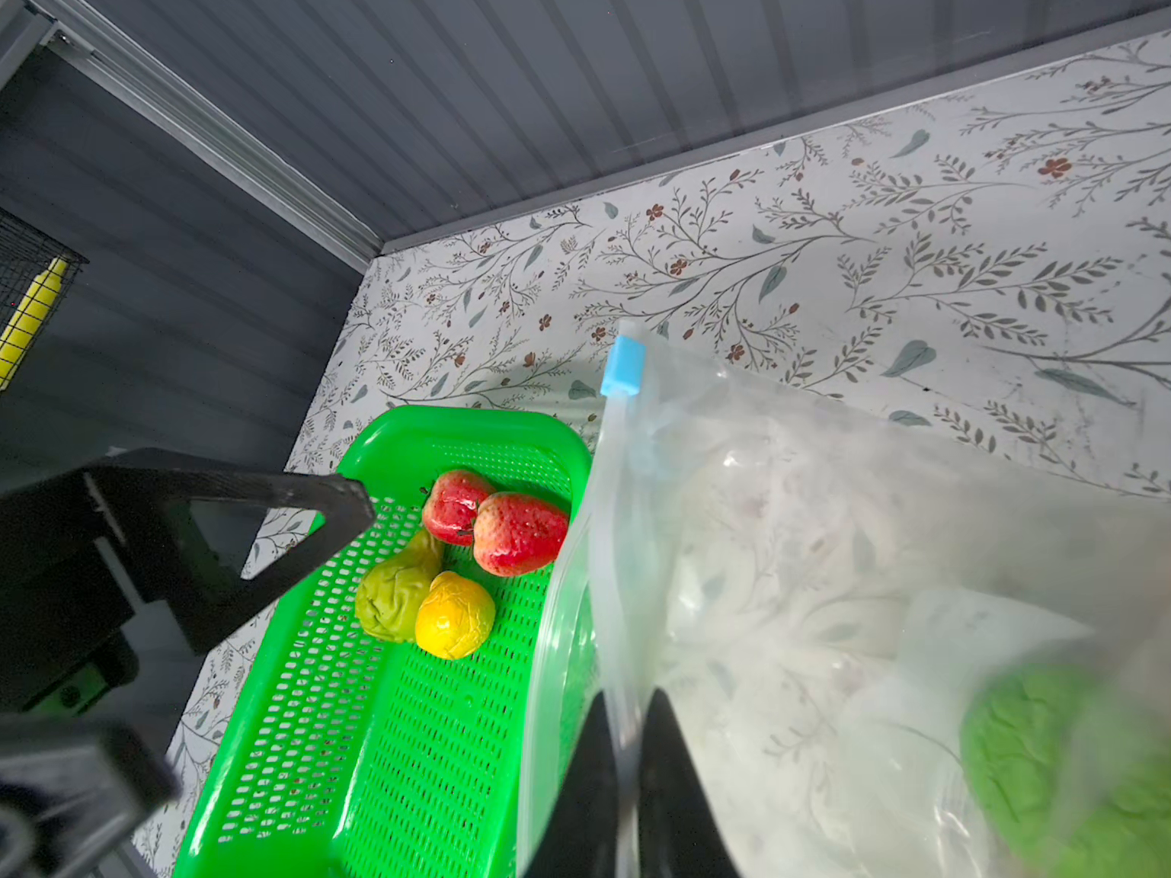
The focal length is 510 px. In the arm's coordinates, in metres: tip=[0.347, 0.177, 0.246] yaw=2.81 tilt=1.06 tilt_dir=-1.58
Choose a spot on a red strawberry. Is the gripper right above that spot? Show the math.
Red strawberry: at (522, 527)
Going straight down, the gripper lands at: (836, 723)
Gap right in the image ~ -0.190 m
Gap up in the image ~ 0.120 m
Image right, in the arm's axes = (cos(yaw), sin(yaw)) = (cos(2.81), sin(2.81)) = (-0.946, 0.326)
Image up, in the arm's axes = (-sin(yaw), cos(yaw)) = (-0.326, -0.946)
Move = gap right * image right + gap up * image up = -0.190 * (-0.946, 0.326) + 0.120 * (-0.326, -0.946) = (0.141, -0.175) m
Target = tip + move = (0.347, 0.177) + (0.141, -0.175) = (0.488, 0.002) m
Length of the move = sqrt(0.141**2 + (-0.175)**2) = 0.225 m
Lined up (within 0.02 m)? 0.225 >= 0.02, so no
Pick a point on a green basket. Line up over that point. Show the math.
Green basket: at (364, 775)
Going straight down, the gripper lands at: (836, 723)
Gap right in the image ~ -0.369 m
Gap up in the image ~ -0.032 m
Image right, in the arm's axes = (cos(yaw), sin(yaw)) = (cos(2.81), sin(2.81)) = (-0.946, 0.326)
Image up, in the arm's axes = (-sin(yaw), cos(yaw)) = (-0.326, -0.946)
Move = gap right * image right + gap up * image up = -0.369 * (-0.946, 0.326) + (-0.032) * (-0.326, -0.946) = (0.360, -0.090) m
Target = tip + move = (0.347, 0.177) + (0.360, -0.090) = (0.707, 0.087) m
Length of the move = sqrt(0.360**2 + (-0.090)**2) = 0.371 m
Lined up already (within 0.02 m)? 0.371 >= 0.02, so no
